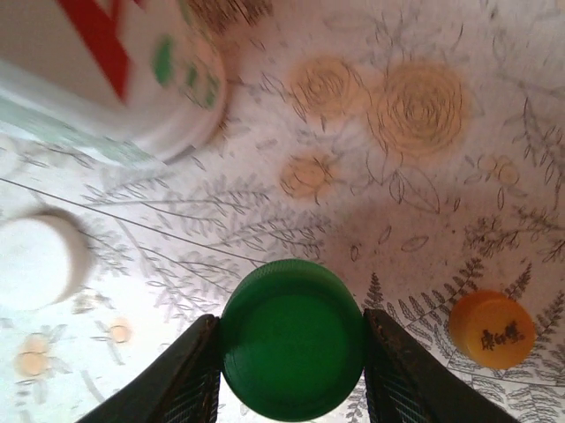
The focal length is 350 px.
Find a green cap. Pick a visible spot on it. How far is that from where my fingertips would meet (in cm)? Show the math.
Where the fingertips would meet: at (291, 329), depth ≈ 9.6 cm
Green cap: at (291, 323), depth ≈ 8.8 cm
Ahead = object depth - fingertip depth = 8.8 - 9.6 = -0.8 cm
Right of the fingertips ≈ 0.0 cm
Down from the fingertips ≈ -0.4 cm
Distance = sqrt(ahead^2 + right^2 + down^2) = sqrt((-0.8)^2 + 0.0^2 + (-0.4)^2) = 0.9 cm
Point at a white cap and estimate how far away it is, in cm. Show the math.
Position in the image: (44, 251)
Edge pixels: (45, 215), (45, 305)
Size in pixels = 305 - 215 = 90 px
True size ≈ 3.8 cm
Depth = focal length * true size / size in pixels = 350 * 3.8 / 90 = 14.8 cm
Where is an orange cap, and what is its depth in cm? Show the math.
Position in the image: (491, 328)
Edge pixels: (472, 359), (511, 299)
Size in pixels = sqrt((511 - 472)^2 + (359 - 299)^2) = 72 px
True size ≈ 2.9 cm
Depth = focal length * true size / size in pixels = 350 * 2.9 / 72 = 14.1 cm
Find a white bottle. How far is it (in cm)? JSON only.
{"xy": [115, 79], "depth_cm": 7.6}
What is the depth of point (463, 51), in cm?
14.6
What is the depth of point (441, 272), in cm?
14.7
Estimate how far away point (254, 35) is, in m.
0.148
